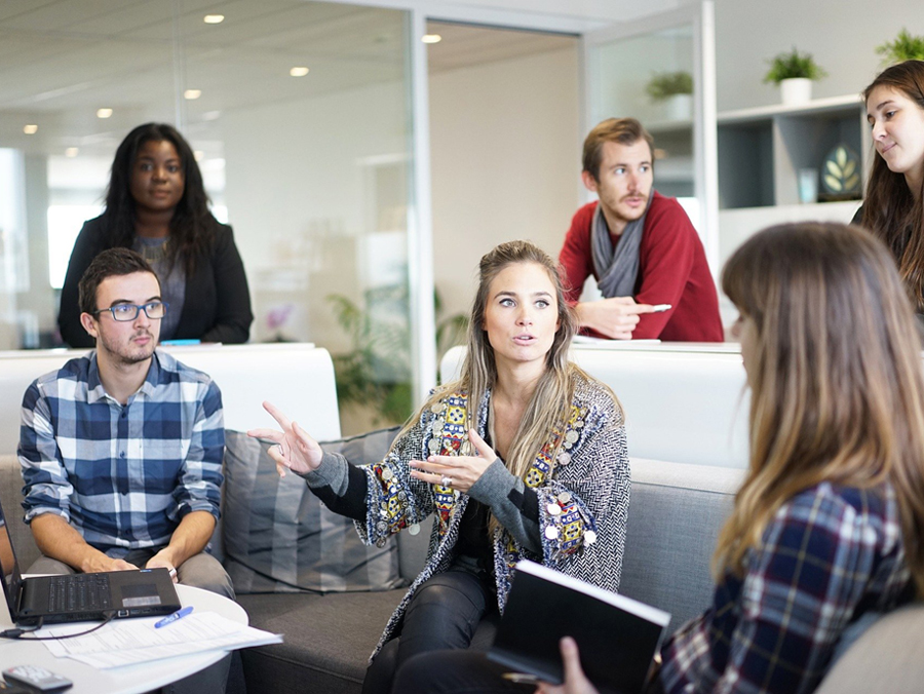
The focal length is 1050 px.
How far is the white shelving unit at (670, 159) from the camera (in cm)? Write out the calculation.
Edge pixels: (669, 123), (673, 197)
Actual span parallel to the image plane ≈ 34.9 cm
Span in the image = √((673 − 669)² + (197 − 123)²) = 74 px
Depth = focal length × actual span / span in the image = 1050 × 34.9 / 74 = 495.2 cm
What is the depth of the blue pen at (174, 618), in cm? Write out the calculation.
Edge pixels: (154, 626), (193, 607)
Actual span parallel to the image plane ≈ 7.0 cm
Span in the image = √((193 − 154)² + (626 − 607)²) = 43 px
Depth = focal length × actual span / span in the image = 1050 × 7.0 / 43 = 170.9 cm
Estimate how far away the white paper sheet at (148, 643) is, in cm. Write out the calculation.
Edge pixels: (45, 643), (281, 637)
Actual span parallel to the image plane ≈ 35.1 cm
Span in the image = √((281 − 45)² + (643 − 637)²) = 236 px
Depth = focal length × actual span / span in the image = 1050 × 35.1 / 236 = 156.2 cm
